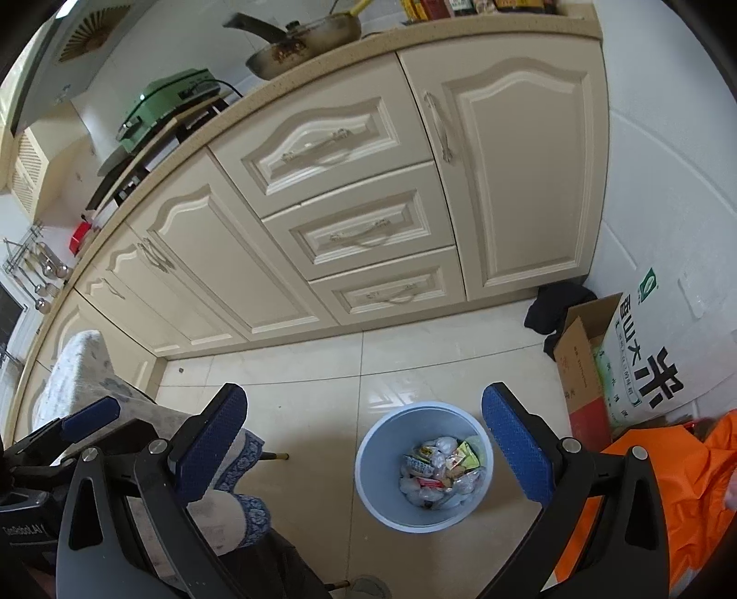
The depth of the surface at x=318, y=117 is 0.423m.
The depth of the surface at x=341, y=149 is 0.474m.
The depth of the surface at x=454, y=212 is 0.573m.
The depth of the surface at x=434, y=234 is 0.625m.
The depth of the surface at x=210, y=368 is 1.194m.
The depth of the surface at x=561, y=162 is 0.432m.
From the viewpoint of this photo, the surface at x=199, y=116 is 0.621m away.
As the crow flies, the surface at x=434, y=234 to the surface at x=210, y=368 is 1.157m.
